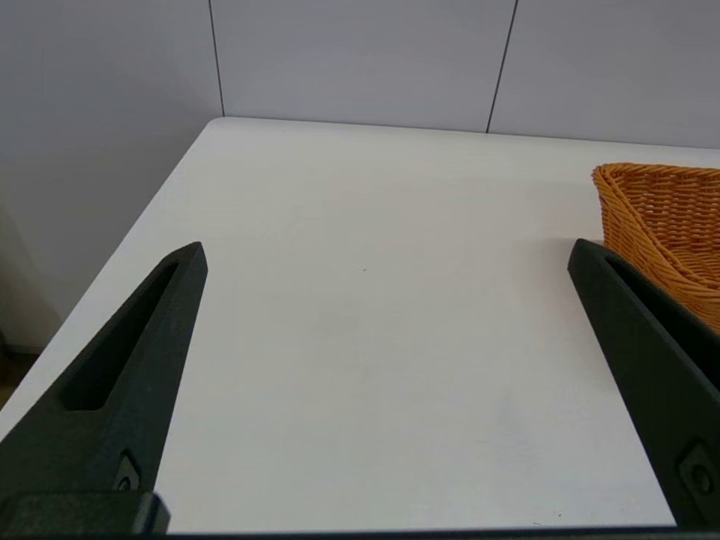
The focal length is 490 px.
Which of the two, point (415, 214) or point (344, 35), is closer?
point (415, 214)

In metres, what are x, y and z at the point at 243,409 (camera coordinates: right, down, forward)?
(-0.078, 0.093, 0.322)

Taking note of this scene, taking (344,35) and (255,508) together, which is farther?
(344,35)

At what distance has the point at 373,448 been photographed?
30.7 cm

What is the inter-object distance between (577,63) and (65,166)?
75.5 centimetres

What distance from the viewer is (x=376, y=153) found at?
0.624 meters

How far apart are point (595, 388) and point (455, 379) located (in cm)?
10.5

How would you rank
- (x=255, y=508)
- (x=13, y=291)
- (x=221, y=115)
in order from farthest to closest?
(x=13, y=291) > (x=221, y=115) > (x=255, y=508)

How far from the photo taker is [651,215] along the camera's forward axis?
0.475 meters

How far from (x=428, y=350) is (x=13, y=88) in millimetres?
686

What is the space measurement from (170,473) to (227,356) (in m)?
0.092

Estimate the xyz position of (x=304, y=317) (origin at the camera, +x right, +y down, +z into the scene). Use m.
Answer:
(-0.044, 0.039, 0.391)

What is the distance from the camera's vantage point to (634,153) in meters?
0.680

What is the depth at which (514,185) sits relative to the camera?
1.930ft

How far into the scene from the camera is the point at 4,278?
92.9cm

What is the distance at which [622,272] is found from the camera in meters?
0.107

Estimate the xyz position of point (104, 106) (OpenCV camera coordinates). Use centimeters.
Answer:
(-35.9, -22.9, 67.9)

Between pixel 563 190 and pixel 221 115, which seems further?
pixel 221 115

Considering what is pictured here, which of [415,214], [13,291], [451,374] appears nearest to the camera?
[451,374]

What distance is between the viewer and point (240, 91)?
0.658 meters

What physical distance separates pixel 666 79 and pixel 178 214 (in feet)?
2.093

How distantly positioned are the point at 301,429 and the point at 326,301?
0.403ft

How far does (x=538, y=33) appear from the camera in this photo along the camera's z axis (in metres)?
0.603
